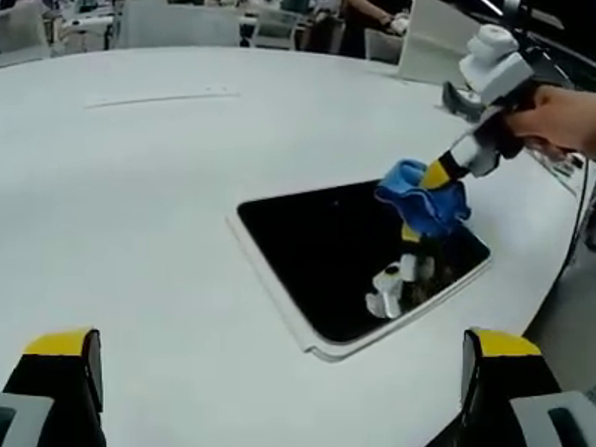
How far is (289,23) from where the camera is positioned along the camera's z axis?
3.08m

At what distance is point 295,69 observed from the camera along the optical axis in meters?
0.87

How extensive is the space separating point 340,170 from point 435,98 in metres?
0.79

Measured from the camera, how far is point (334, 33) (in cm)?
347.0

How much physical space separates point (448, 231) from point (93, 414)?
34.1 cm

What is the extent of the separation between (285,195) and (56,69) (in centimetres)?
92.1

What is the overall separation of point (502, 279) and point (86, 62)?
115.9cm

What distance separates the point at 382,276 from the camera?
25.4 centimetres

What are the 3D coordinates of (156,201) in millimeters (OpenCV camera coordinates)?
(-136, -20, 284)

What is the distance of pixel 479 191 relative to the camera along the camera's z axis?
439mm

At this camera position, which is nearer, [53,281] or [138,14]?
[53,281]

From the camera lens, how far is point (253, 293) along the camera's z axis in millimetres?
224

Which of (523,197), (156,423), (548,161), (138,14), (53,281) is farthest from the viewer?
(138,14)

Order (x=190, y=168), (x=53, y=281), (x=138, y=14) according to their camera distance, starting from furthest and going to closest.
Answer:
(x=138, y=14), (x=190, y=168), (x=53, y=281)

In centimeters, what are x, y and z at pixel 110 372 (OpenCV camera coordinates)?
(-11.0, 9.1, 14.9)

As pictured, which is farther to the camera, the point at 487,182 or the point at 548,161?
the point at 548,161

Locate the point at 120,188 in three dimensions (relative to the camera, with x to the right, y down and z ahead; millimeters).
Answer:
(-183, -35, 290)

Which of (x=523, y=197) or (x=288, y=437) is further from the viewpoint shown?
(x=523, y=197)

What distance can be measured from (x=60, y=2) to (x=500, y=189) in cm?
570.5

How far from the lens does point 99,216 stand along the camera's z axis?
25.2 cm

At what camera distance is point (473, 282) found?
10.65 inches

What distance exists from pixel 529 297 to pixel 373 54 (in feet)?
5.04

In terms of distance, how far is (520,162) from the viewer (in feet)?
2.08
